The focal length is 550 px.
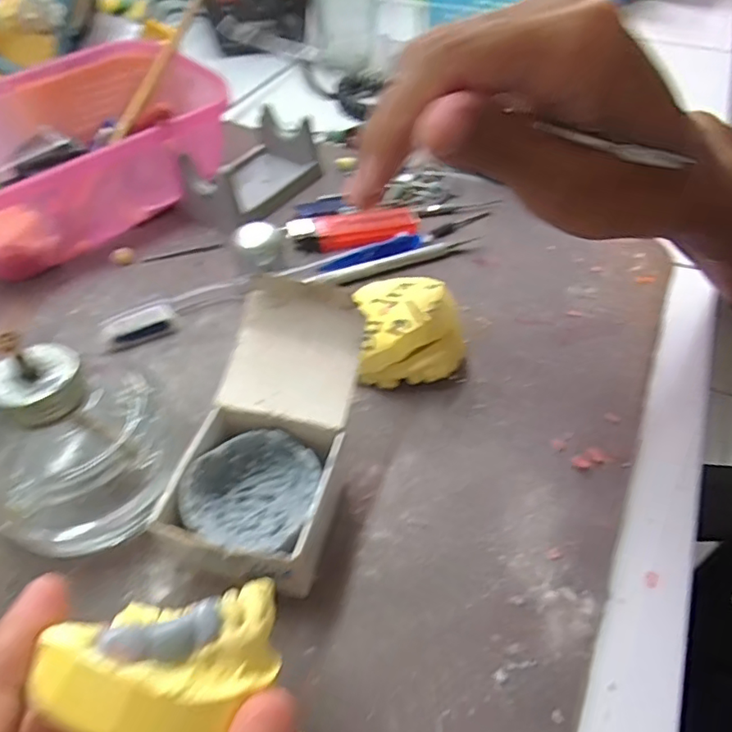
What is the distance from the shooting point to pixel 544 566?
0.21 meters

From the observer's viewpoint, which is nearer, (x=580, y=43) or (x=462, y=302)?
(x=580, y=43)

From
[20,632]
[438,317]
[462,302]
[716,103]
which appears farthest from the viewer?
[716,103]

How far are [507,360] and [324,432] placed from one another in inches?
4.64

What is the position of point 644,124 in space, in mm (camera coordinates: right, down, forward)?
(85, -73, 170)

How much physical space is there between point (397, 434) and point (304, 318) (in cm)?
6.9

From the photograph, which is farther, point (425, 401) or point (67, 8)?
point (67, 8)

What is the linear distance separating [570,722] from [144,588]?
15.7cm

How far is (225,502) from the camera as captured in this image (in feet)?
0.72

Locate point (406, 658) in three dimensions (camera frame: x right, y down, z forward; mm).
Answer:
(14, 102, 192)

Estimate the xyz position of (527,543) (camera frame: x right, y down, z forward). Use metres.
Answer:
(0.064, 0.071, 0.220)

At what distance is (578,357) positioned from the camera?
28.7cm

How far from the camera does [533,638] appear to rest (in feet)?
0.65

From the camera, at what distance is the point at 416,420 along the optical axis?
25.9 cm

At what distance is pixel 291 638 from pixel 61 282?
253 millimetres

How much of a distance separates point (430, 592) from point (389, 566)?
0.059 feet

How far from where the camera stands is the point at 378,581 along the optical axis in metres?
0.21

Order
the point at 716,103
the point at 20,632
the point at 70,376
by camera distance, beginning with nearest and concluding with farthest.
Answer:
the point at 20,632 < the point at 70,376 < the point at 716,103

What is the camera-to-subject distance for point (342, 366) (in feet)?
0.73

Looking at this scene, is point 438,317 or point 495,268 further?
point 495,268

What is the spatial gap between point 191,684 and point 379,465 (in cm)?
13.6

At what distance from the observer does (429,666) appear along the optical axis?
0.624 feet

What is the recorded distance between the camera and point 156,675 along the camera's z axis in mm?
115
